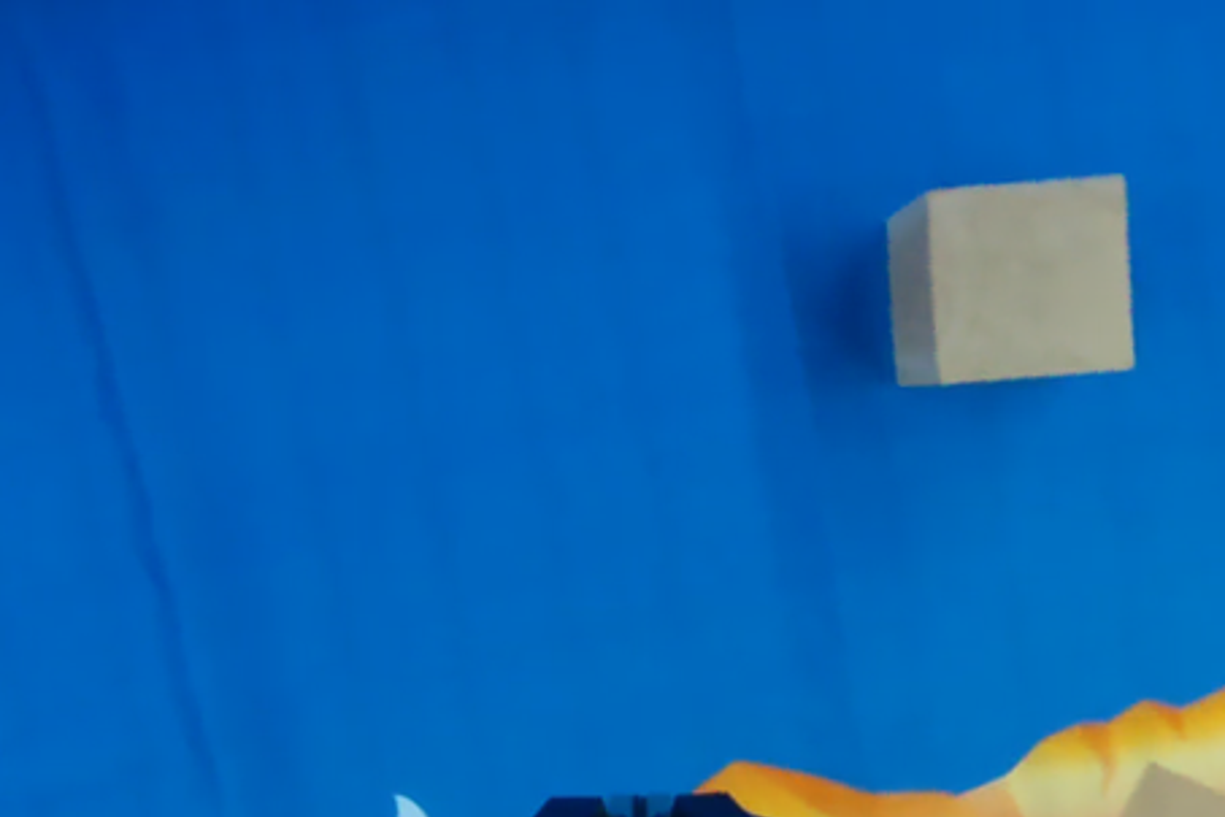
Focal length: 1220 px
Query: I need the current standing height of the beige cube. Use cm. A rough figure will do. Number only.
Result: 6
